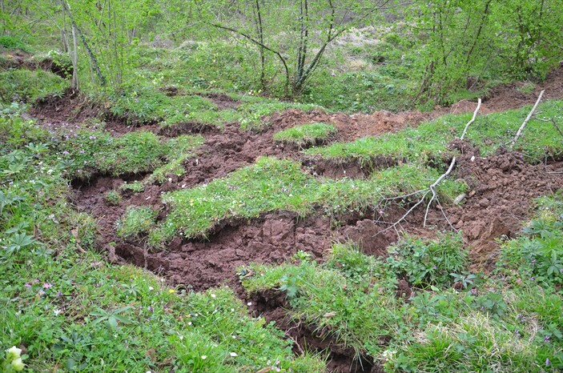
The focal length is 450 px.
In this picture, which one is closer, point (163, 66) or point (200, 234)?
point (200, 234)

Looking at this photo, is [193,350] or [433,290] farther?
[433,290]

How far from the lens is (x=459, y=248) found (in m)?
4.21

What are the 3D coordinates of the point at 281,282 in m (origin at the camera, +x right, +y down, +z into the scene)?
(0.00, 0.82, 3.84)

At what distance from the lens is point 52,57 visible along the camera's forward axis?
33.8 ft

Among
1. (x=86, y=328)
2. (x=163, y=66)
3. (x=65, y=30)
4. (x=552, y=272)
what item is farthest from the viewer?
(x=163, y=66)

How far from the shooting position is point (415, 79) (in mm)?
9562

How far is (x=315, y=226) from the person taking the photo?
4852 mm

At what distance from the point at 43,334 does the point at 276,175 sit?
11.5 feet

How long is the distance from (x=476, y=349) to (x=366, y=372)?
814 millimetres

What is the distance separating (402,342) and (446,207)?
2.25 metres

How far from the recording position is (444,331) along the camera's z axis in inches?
123

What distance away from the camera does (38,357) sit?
260cm

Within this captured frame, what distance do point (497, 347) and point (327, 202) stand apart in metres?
2.43

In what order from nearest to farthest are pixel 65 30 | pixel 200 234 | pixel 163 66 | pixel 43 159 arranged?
pixel 200 234
pixel 43 159
pixel 65 30
pixel 163 66

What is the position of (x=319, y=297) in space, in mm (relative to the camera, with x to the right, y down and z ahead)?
(315, 909, 3684)

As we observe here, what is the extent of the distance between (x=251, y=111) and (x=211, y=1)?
3.14 metres

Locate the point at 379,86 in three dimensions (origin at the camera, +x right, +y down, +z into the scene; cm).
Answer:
(247, -254, 1134)

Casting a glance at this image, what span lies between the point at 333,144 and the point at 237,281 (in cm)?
292

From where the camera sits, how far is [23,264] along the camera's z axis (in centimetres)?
339

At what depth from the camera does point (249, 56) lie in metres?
9.97

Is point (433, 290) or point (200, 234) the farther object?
point (200, 234)

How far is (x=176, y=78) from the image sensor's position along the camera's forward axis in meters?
11.0
